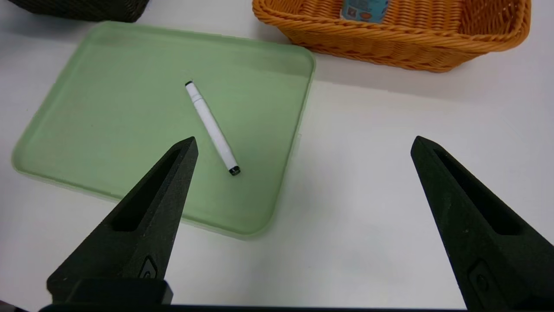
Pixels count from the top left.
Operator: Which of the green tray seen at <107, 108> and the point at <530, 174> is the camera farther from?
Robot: green tray seen at <107, 108>
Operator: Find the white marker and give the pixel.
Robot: <211, 126>
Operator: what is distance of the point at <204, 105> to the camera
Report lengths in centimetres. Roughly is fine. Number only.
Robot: 37
